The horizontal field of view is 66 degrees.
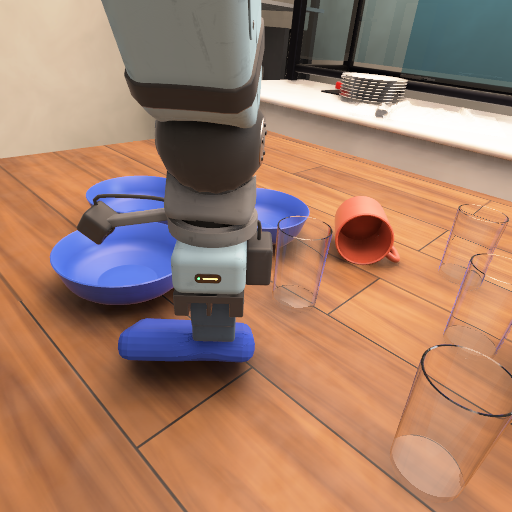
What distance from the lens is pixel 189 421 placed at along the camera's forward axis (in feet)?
1.169

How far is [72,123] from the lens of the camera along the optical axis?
95.73 inches

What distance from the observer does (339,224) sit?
2.017 ft

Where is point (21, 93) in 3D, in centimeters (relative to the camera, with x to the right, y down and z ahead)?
(-130.7, -90.6, 217.4)

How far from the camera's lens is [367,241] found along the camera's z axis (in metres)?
0.689

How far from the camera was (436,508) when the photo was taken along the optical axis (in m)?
0.307

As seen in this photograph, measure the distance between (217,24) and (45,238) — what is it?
0.562 m

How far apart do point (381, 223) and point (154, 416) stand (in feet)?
1.625

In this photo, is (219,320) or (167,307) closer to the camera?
(219,320)

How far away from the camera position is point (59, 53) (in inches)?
87.74

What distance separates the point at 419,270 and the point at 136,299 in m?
0.443

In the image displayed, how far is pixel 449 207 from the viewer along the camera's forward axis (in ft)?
2.950

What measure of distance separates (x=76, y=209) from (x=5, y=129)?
1.918 meters

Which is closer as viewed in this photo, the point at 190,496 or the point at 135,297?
the point at 190,496

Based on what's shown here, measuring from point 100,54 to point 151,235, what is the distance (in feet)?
7.578

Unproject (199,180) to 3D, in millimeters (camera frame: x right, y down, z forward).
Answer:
(-37, -50, 256)

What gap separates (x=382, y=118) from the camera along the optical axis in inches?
50.85

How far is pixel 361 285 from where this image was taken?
1.902 feet

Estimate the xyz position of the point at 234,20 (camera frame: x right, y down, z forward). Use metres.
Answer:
(-0.009, -0.100, 0.165)

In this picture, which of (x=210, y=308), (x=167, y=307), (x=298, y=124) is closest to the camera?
(x=210, y=308)

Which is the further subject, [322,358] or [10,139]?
[10,139]

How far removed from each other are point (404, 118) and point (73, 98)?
1.993 m

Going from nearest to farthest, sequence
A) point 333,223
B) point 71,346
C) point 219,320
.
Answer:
point 219,320
point 71,346
point 333,223
